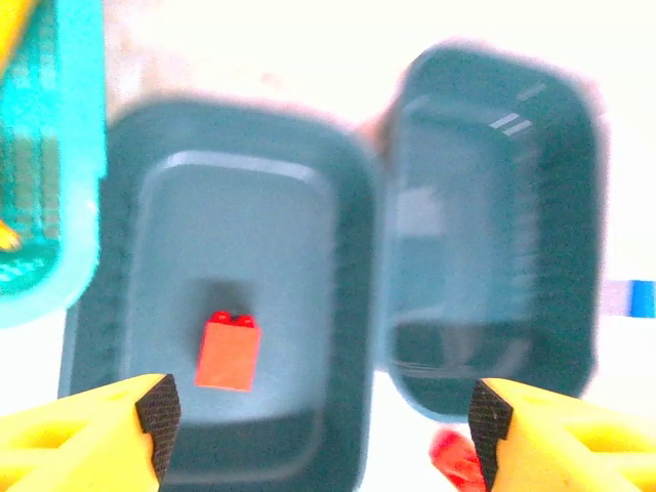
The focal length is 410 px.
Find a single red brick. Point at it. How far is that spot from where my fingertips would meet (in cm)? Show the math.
Where the fingertips would meet: at (324, 396), depth ≈ 9.4 cm
Single red brick: at (228, 351), depth ≈ 24.1 cm
Ahead = object depth − fingertip depth = 24.1 − 9.4 = 14.7 cm
Right of the fingertips ≈ -5.6 cm
Down from the fingertips ≈ 2.6 cm
Straight-line distance = √(ahead² + right² + down²) = √(14.7² + (-5.6)² + 2.6²) = 15.9 cm
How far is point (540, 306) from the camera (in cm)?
32.2
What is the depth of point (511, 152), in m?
0.34
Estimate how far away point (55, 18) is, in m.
0.26
